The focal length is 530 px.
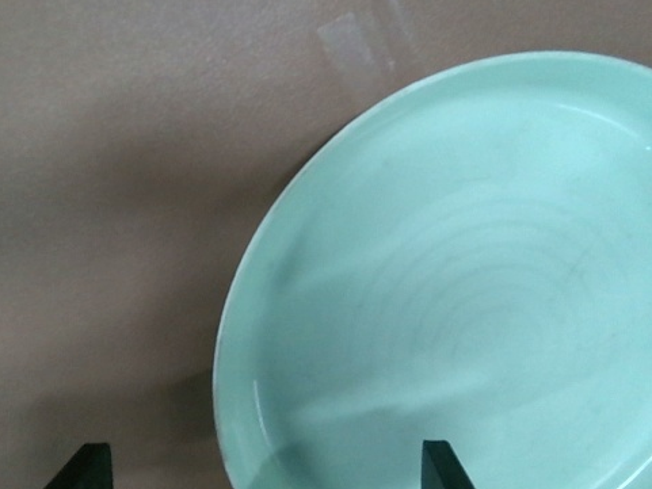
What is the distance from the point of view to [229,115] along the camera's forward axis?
14.5 cm

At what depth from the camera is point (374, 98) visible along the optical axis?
152mm

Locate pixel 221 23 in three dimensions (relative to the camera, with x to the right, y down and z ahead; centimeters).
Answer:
(-2.8, -5.9, 14.0)

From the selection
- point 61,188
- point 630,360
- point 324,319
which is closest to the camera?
point 61,188

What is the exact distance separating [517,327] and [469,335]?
1.6 centimetres

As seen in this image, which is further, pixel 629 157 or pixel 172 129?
pixel 629 157

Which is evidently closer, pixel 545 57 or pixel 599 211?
pixel 545 57

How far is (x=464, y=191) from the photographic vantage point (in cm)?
16.1

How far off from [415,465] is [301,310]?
6.9 cm

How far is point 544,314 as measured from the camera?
175 mm

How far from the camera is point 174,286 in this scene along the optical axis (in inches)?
5.97

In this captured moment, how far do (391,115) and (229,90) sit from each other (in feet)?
0.15

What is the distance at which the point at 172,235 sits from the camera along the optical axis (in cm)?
14.9

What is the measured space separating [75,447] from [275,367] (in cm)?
6.7

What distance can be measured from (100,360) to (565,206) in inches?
5.91

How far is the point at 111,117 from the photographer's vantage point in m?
0.14

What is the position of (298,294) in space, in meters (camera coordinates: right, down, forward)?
(-0.008, 0.015, 0.157)

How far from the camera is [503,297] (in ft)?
0.56

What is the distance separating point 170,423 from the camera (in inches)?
6.31

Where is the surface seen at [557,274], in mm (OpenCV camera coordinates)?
(75, 10, 172)

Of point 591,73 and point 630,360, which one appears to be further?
point 630,360

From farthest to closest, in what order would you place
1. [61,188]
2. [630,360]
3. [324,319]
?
[630,360]
[324,319]
[61,188]

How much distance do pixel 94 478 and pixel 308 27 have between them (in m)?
0.13
